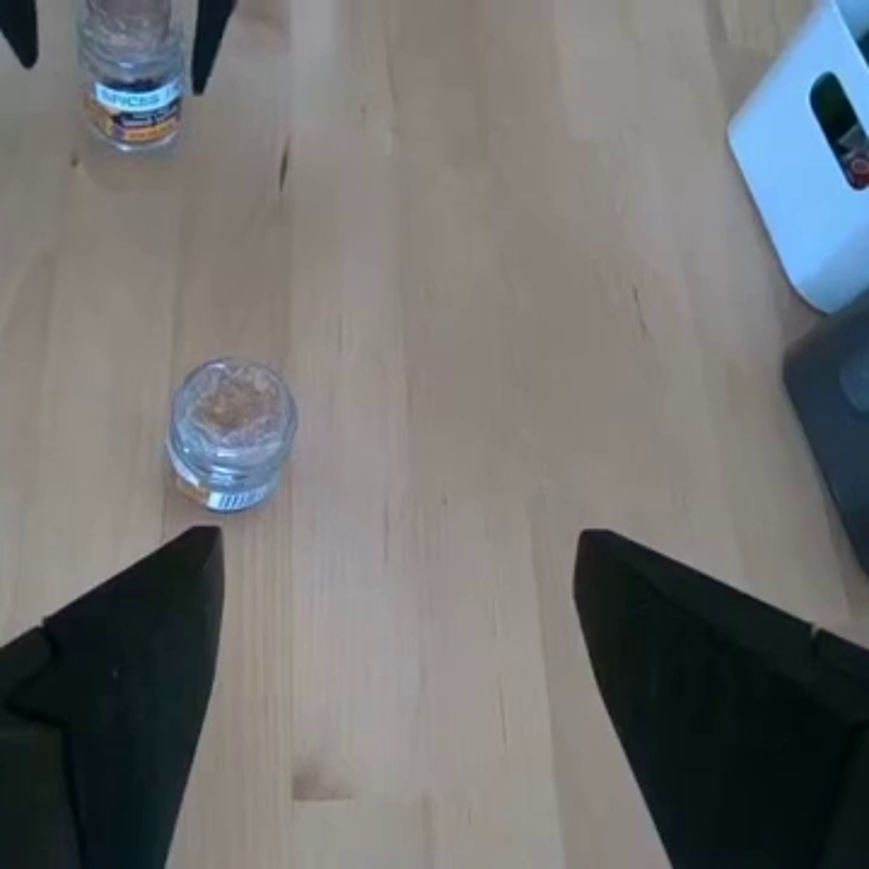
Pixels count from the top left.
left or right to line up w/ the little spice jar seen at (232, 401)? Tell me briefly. Left.
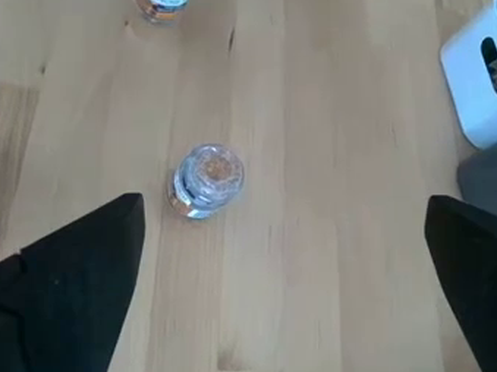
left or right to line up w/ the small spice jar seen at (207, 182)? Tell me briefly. Left.
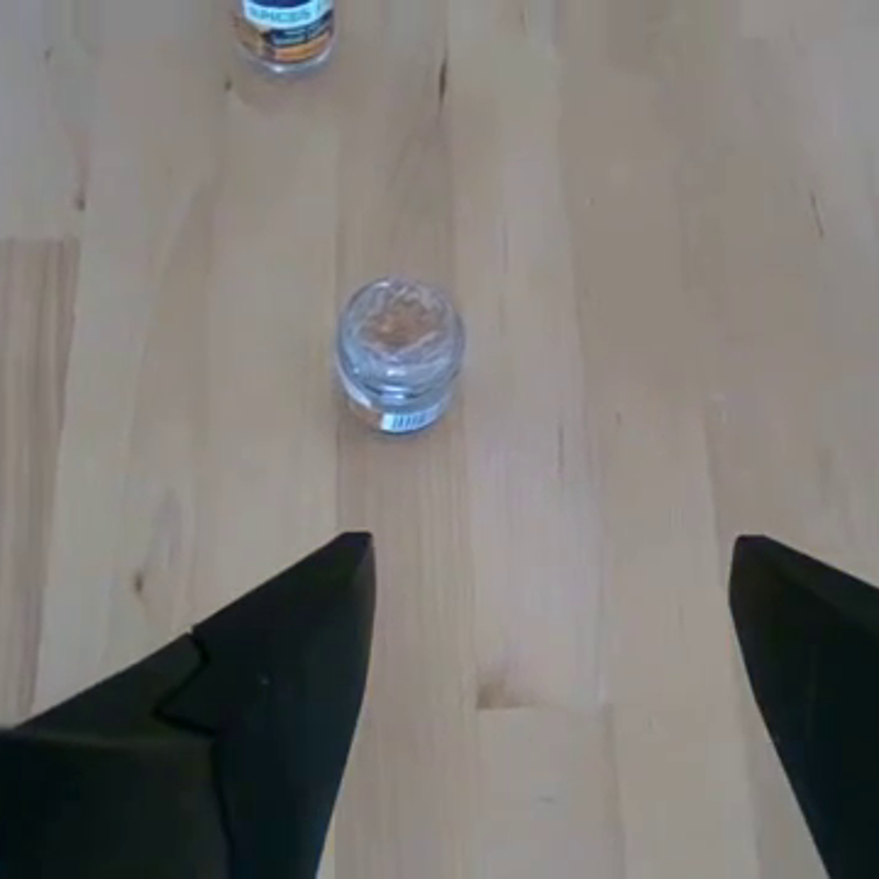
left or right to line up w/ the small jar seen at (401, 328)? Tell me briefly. Left.
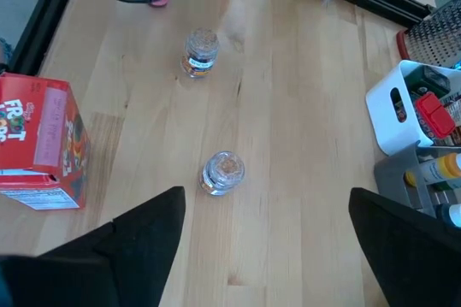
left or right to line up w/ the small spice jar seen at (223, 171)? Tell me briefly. Left.
